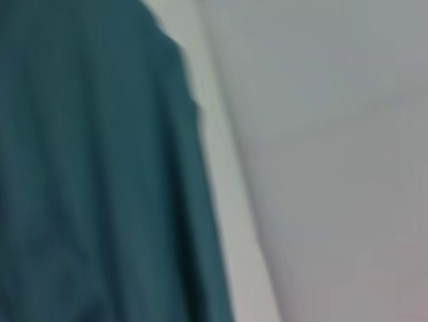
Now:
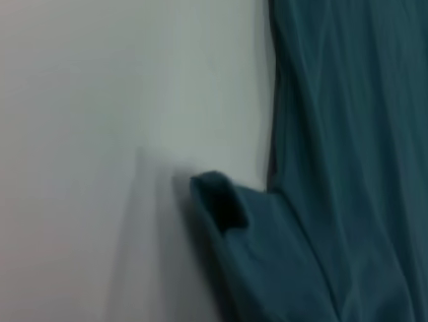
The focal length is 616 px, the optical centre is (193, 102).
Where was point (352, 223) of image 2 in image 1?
[43, 229]
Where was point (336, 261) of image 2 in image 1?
[15, 264]
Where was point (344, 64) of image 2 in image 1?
[49, 79]
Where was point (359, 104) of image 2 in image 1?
[66, 119]
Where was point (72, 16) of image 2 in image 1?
out of view
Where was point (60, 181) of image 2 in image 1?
out of view
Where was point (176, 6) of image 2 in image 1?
out of view
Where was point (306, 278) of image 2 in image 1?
out of view
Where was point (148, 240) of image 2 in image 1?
out of view
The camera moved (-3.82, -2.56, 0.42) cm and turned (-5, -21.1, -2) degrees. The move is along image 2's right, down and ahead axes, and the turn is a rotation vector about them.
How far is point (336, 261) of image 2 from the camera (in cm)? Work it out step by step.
Same point in image 1: (15, 264)
Lens distortion: small
With the camera's turn undone = (15, 264) rotated by (5, 21.1, 2) degrees = (244, 200)
Parallax in x = 244 - 336 = -92 px
Pixels from centre = 244 - 193 = 51 px
Depth = (focal length * move right - pixels from centre * move ahead) / parallax = (616 * (-3.82) - 51 * 0.42) / (-92) = (-2353.12 - 21.42) / (-92) = -2374.54 / (-92) = 25.8 cm
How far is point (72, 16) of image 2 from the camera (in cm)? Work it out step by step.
Same point in image 1: out of view, so can't triangulate
Depth by eye ~ 18.8 cm
